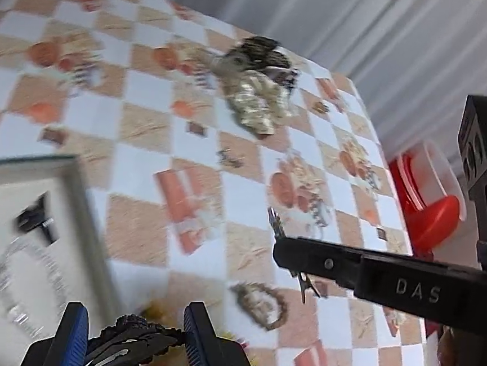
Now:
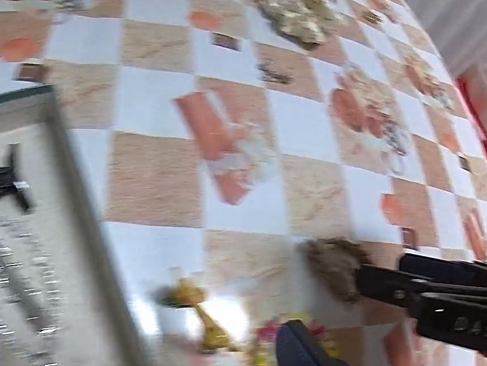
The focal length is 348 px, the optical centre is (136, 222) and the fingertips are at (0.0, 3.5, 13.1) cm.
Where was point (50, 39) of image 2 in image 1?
[67, 109]
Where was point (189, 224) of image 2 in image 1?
[157, 265]
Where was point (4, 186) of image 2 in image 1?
[36, 224]
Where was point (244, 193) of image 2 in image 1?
[196, 247]
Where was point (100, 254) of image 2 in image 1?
[101, 280]
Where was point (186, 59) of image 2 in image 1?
[166, 142]
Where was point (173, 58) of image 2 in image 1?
[156, 140]
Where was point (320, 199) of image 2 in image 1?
[251, 255]
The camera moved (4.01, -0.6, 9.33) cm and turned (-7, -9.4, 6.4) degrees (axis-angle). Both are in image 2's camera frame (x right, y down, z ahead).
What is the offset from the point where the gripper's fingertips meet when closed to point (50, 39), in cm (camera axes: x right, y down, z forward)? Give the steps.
In image 1: (67, 109)
Lens distortion: too large to triangulate
Depth by eye: about 26.1 cm
Right of the camera: about -7.3 cm
Down from the camera: about -15.6 cm
From the fingertips = (right, down, depth) - fingertips = (-7.3, -15.6, 26.1) - (0.0, 3.5, 13.1) = (-7.3, -19.1, 13.0) cm
Would closing now pinch that exact spot? no
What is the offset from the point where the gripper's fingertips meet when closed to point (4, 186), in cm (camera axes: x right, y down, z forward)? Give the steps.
In image 1: (36, 224)
Lens distortion: small
Corrected for the turn = (36, 224) rotated by (7, 9.4, -6.4) degrees = (94, 190)
Disparity in x = 94 - 4 = 90 px
Pixels from centre = 94 - 136 = -42 px
Depth = (focal length * move right - pixels from centre * move ahead) / disparity = (348 * 4.01 - (-42) * 9.33) / 90 = (1395.48 - (-391.86)) / 90 = 1787.34 / 90 = 19.9 cm
Right of the camera: about -8.0 cm
Down from the camera: about -2.2 cm
From the fingertips = (right, down, depth) - fingertips = (-8.0, -2.2, 19.9) - (0.0, 3.5, 13.1) = (-8.0, -5.7, 6.8) cm
Would closing now pinch that exact spot? no
